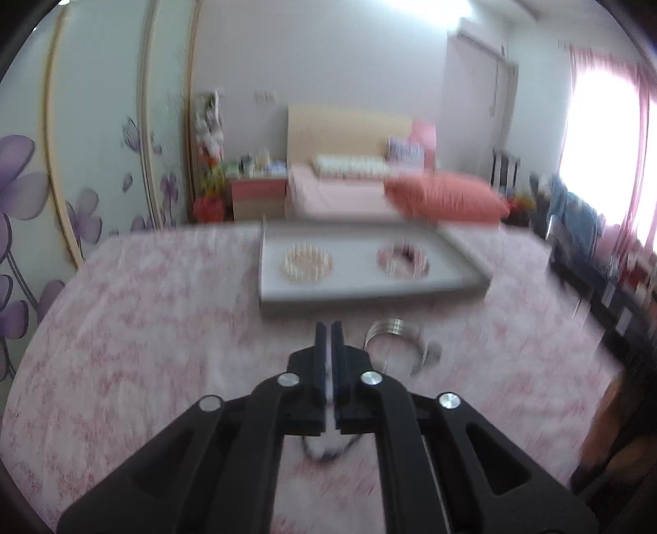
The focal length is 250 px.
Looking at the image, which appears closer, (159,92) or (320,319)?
(320,319)

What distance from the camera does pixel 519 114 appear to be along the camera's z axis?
1.954 m

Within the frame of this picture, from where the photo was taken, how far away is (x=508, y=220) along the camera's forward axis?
6.626 feet

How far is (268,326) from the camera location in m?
0.267

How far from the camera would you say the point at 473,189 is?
4.180ft

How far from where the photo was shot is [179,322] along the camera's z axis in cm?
25.3

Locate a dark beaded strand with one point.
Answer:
(324, 447)

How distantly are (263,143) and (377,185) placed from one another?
42.22 inches

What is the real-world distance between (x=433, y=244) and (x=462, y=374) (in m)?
0.287

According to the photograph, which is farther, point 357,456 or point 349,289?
point 349,289

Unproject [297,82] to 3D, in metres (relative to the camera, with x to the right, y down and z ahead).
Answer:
(-0.260, -1.592, 1.732)

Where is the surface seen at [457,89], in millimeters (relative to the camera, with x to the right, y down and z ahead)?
(1411, -1938, 1958)

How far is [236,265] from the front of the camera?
0.357 meters

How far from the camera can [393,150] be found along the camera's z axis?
2087 millimetres

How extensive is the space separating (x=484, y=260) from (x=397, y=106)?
2.227m

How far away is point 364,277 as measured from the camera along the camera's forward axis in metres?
0.358

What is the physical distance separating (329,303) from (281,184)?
70.14 inches
